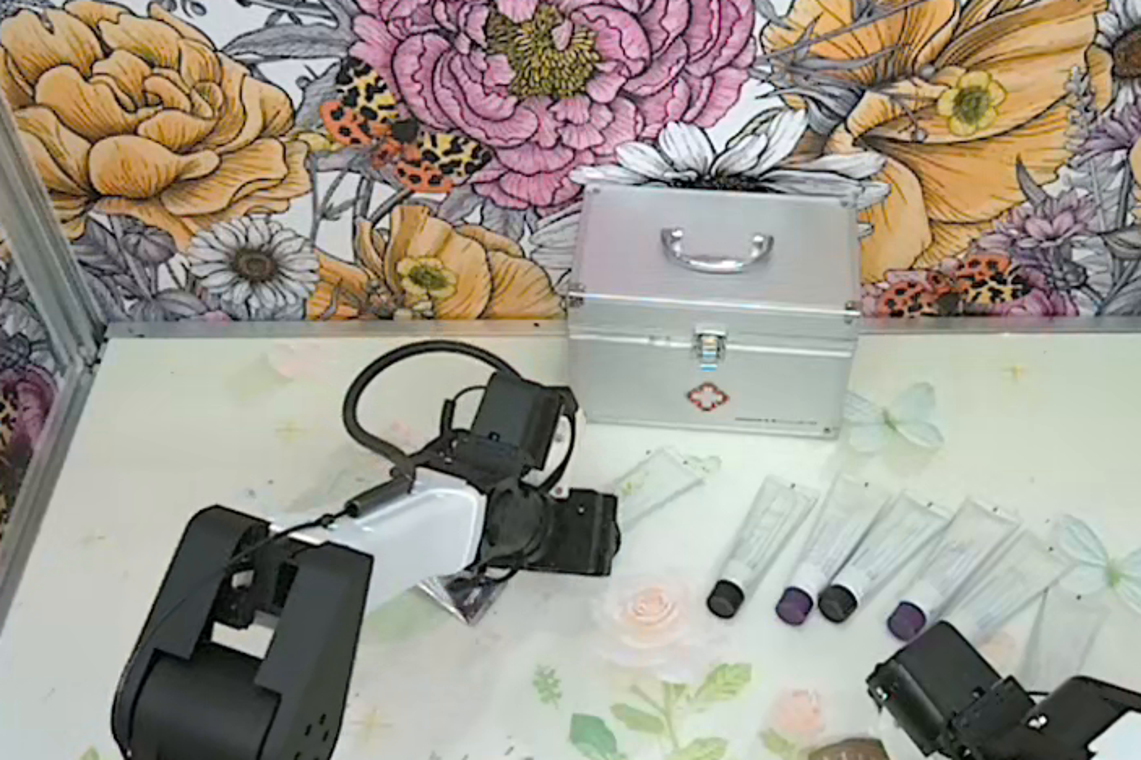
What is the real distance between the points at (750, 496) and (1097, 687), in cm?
47.8
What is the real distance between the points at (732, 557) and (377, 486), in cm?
42.8
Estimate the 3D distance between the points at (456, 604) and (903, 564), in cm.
38.0
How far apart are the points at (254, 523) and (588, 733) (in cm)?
42.4
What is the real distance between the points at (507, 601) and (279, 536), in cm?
44.1
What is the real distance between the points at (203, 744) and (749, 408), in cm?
65.8
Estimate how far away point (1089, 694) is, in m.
0.653
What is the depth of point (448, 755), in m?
0.944
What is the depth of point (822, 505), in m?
1.100
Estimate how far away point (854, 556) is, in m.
1.047
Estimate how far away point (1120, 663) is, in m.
1.005
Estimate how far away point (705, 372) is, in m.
1.091
